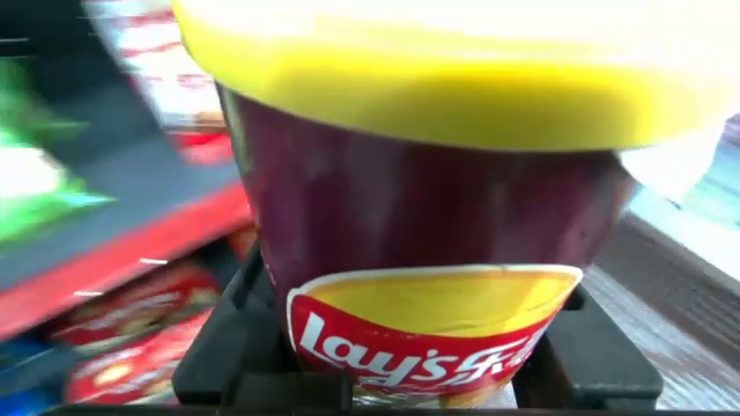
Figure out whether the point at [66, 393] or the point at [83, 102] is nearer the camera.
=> the point at [83, 102]
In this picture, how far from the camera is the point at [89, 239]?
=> 37.3 cm
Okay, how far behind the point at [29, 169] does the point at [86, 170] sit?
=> 5.8 cm
